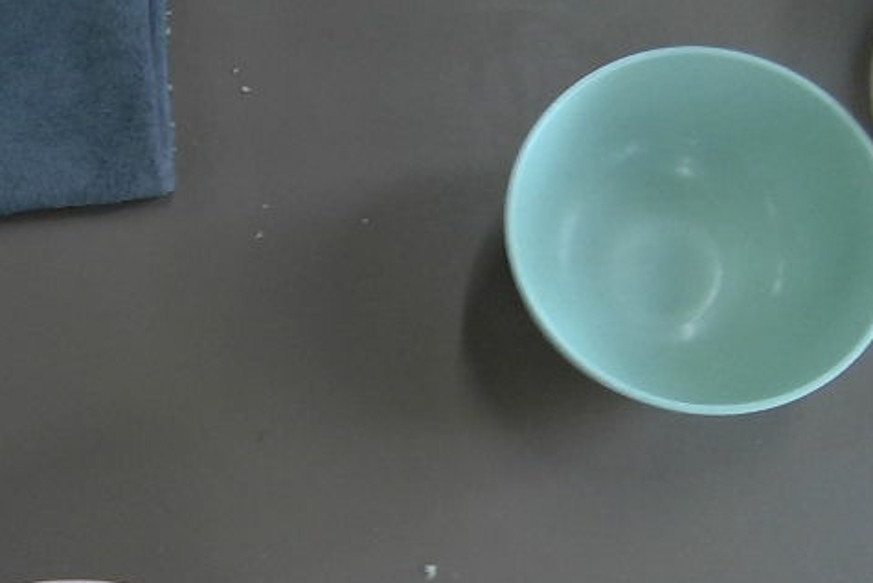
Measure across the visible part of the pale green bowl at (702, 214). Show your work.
Real span ≈ 13.3 cm
Edges: (703, 48), (703, 412)
Span in pixels = 412 - 48 = 364 px
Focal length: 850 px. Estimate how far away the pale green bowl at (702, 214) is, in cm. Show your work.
Distance from the camera = focal length · real span / span in pixels = 850 · 13.3 / 364 = 31.1 cm
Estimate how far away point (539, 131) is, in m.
0.305
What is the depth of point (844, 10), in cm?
36.6
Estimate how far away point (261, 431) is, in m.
0.355
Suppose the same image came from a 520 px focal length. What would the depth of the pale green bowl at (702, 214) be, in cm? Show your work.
Distance from the camera = focal length · real span / span in pixels = 520 · 13.3 / 364 = 19.0 cm
